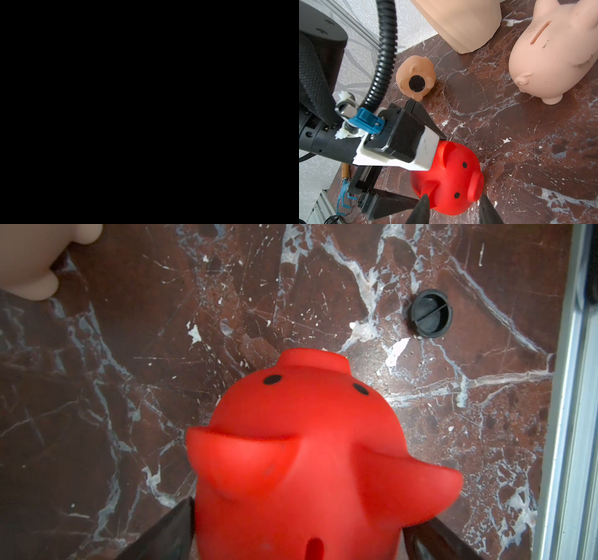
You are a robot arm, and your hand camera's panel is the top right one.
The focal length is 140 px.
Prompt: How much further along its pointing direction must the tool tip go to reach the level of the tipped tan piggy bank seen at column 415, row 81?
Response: 0.325 metres

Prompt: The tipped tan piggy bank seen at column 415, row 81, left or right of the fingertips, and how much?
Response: 0.109 metres left

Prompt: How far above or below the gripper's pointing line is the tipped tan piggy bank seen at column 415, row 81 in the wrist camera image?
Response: 0.014 metres up

